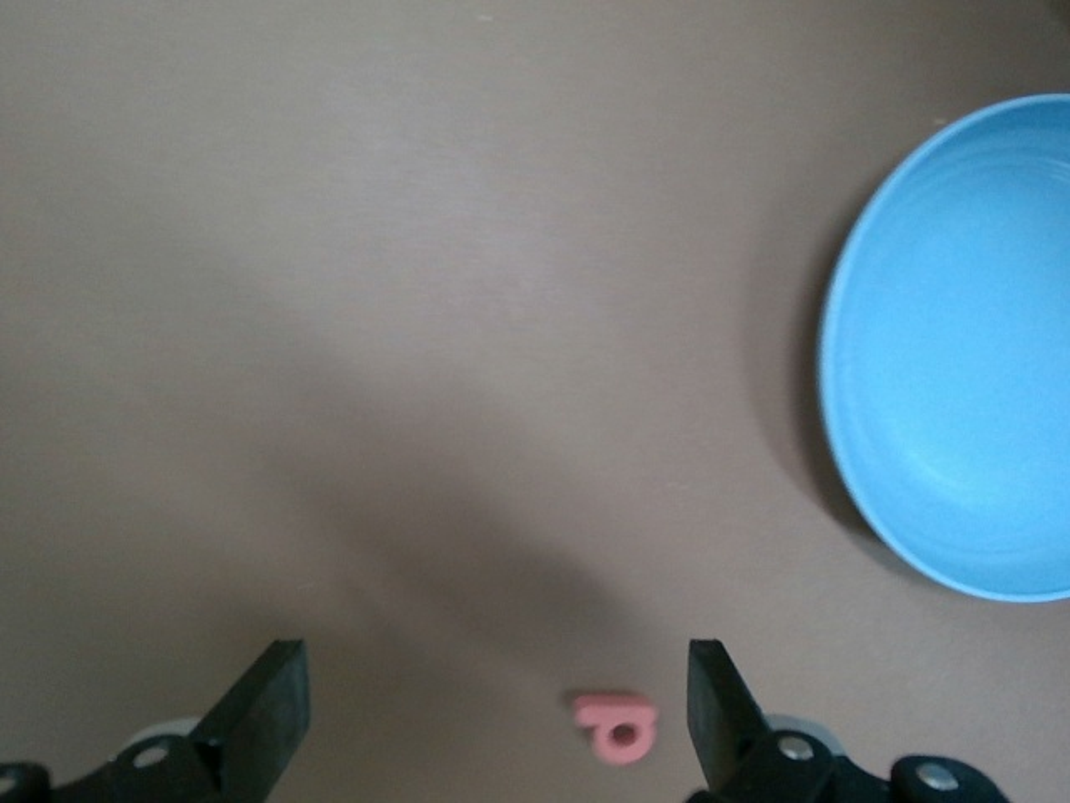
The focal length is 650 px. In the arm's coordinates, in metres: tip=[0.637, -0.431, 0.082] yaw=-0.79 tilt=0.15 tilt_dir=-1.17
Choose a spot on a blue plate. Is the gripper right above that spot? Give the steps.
Blue plate: pixel (945, 327)
Going straight down, the gripper lands at: (483, 539)
Error right in the image ≈ 0.193 m
Error up in the image ≈ 0.077 m
Image right, in the arm's axes = (cos(yaw), sin(yaw)) = (cos(-0.79), sin(-0.79)) = (0.704, -0.710)
Image up, in the arm's axes = (-sin(yaw), cos(yaw)) = (0.710, 0.704)
Move = error right · image right + error up · image up = 0.193 · (0.704, -0.710) + 0.077 · (0.710, 0.704) = (0.191, -0.083) m
Goal = tip + move = (0.637, -0.431) + (0.191, -0.083) = (0.828, -0.514) m
Distance to move = √(0.191² + (-0.083)²) = 0.208 m
Lined up (within 0.02 m)? 0.208 ≥ 0.02, so no
